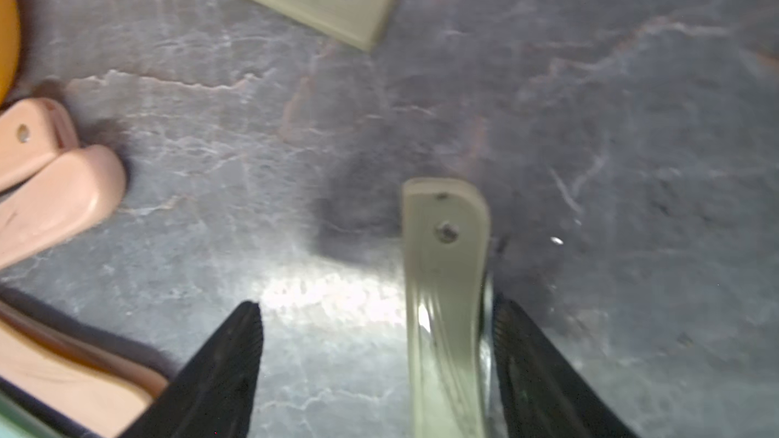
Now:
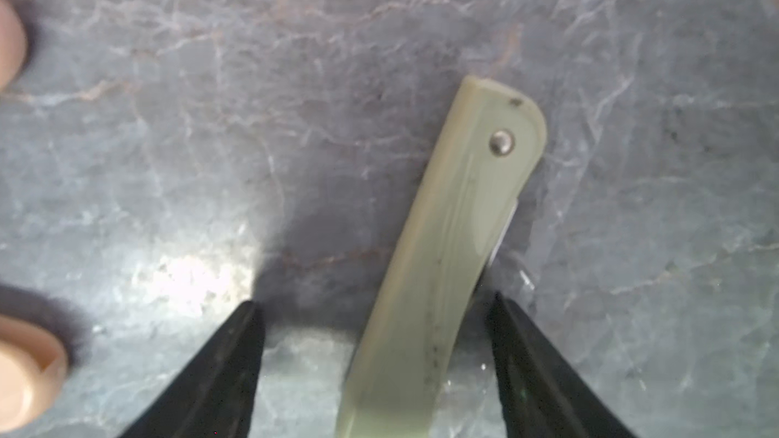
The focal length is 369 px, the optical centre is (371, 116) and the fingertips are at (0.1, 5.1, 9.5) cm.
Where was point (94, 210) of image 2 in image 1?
[180, 288]
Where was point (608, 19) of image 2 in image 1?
[571, 104]
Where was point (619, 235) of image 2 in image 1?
[618, 307]
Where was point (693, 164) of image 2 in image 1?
[692, 235]
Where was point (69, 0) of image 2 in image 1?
[147, 141]
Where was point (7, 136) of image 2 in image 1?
[122, 237]
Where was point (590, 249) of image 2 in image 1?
[589, 320]
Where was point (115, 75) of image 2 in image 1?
[181, 191]
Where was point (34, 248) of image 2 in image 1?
[147, 315]
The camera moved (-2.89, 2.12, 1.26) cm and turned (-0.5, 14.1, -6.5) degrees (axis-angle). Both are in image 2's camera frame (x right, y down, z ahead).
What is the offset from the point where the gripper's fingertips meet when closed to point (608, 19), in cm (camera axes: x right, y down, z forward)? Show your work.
Same point in image 1: (571, 104)
Lens distortion: small
With the camera's turn undone = (571, 104) rotated by (0.5, -14.1, 6.5) degrees = (466, 118)
Disparity in x = 466 - 608 = -142 px
Pixels from centre = 466 - 371 = 95 px
Depth = (focal length * move right - pixels from centre * move ahead) / disparity = (369 * (-2.89) - 95 * 1.26) / (-142) = (-1066.41 - 119.7) / (-142) = -1186.11 / (-142) = 8.4 cm
Right of the camera: about 5.4 cm
Down from the camera: about -2.0 cm
Offset = (right, down, depth) - fingertips = (5.4, -2.0, 8.4) - (0.1, 5.1, 9.5) = (5.3, -7.1, -1.1) cm
Between the fingers? no
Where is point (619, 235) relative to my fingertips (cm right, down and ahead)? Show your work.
Same point in image 1: (618, 307)
Lens distortion: small
With the camera's turn undone = (618, 307) rotated by (0.5, -14.1, 6.5) degrees = (483, 301)
Disparity in x = 483 - 619 = -136 px
Pixels from centre = 483 - 371 = 112 px
Depth = (focal length * move right - pixels from centre * move ahead) / disparity = (369 * (-2.89) - 112 * 1.26) / (-136) = (-1066.41 - 141.12) / (-136) = -1207.53 / (-136) = 8.9 cm
Right of the camera: about 6.0 cm
Down from the camera: about 2.7 cm
Offset = (right, down, depth) - fingertips = (6.0, 2.7, 8.9) - (0.1, 5.1, 9.5) = (5.9, -2.4, -0.6) cm
Between the fingers? no
